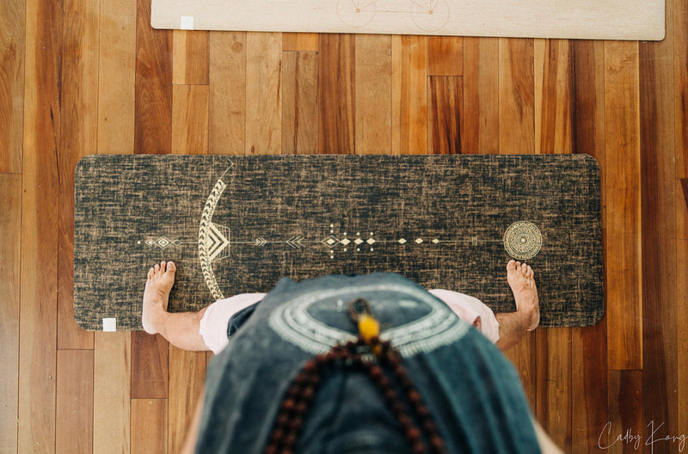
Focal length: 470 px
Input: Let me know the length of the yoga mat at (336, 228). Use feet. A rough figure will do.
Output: Around 6 ft, longest side.
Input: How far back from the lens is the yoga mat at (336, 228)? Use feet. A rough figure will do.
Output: Estimated at 5 ft.
